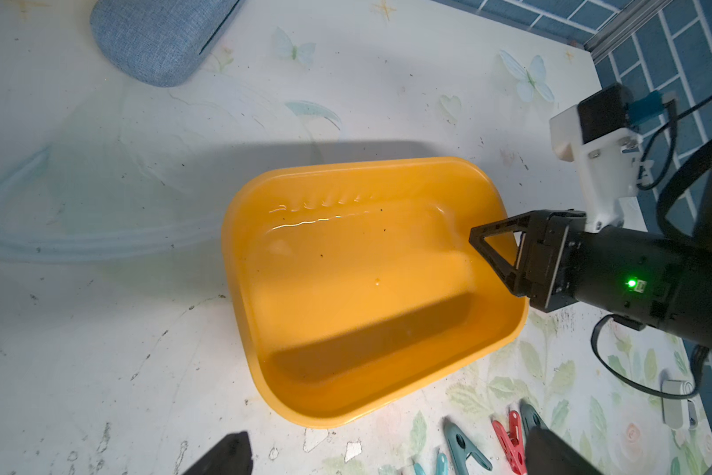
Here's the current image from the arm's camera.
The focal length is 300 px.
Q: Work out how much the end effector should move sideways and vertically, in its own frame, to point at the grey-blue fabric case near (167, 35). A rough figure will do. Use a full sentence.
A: The alignment correction needed for the grey-blue fabric case near (167, 35) in gripper coordinates is 16cm to the left and 13cm up.
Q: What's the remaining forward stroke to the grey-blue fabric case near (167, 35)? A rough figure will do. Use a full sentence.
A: Moving straight along its axis, the tool tip reaches the level of the grey-blue fabric case near (167, 35) after 21cm.
